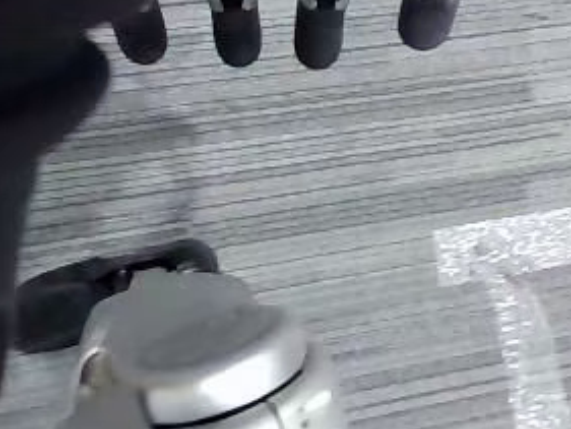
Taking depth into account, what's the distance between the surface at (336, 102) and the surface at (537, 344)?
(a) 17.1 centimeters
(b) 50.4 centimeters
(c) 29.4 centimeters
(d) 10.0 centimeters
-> (c)
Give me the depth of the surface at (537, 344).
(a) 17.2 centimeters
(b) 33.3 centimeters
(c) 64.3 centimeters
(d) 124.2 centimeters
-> (c)
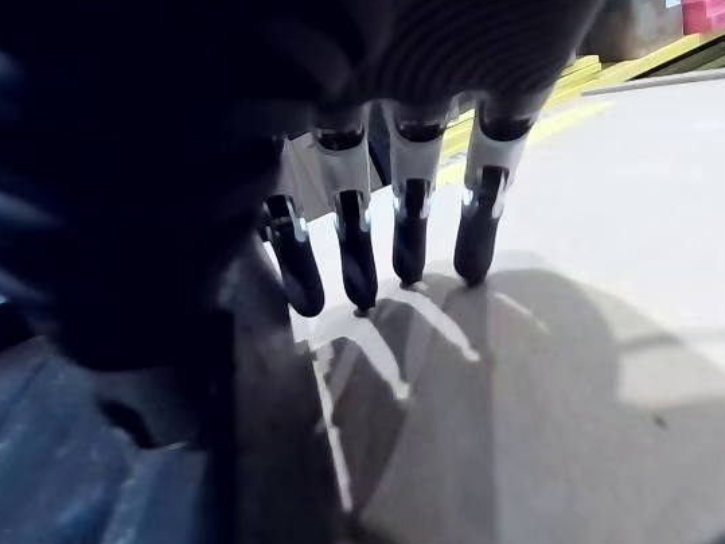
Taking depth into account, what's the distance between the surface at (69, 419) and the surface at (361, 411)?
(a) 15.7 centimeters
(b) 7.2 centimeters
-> (b)
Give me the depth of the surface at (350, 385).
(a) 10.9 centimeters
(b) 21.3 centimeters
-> (a)
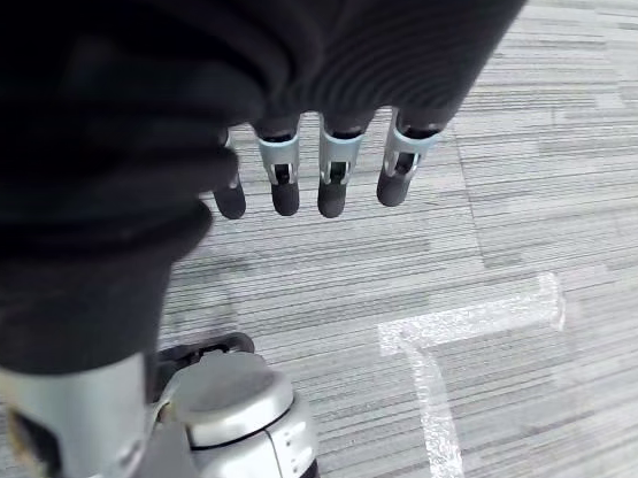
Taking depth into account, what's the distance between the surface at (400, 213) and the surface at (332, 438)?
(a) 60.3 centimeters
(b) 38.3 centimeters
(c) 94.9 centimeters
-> (b)
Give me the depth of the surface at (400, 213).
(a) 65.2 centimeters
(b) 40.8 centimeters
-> (a)
